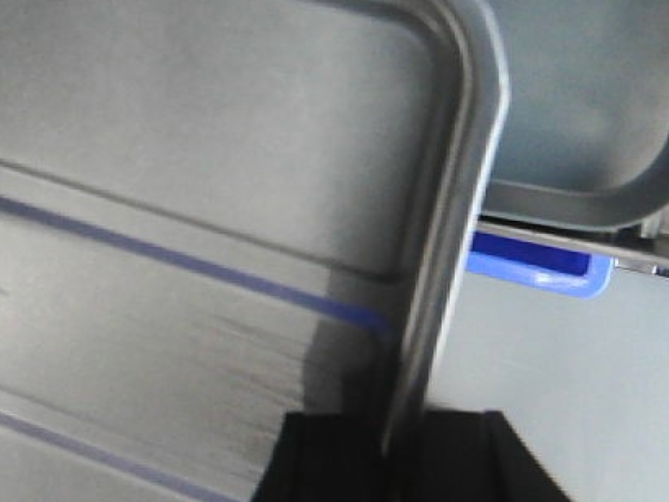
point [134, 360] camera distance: 152 millimeters
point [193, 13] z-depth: 134 millimeters
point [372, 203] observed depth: 131 millimeters
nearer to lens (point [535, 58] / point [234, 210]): point [234, 210]
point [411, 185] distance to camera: 127 millimeters
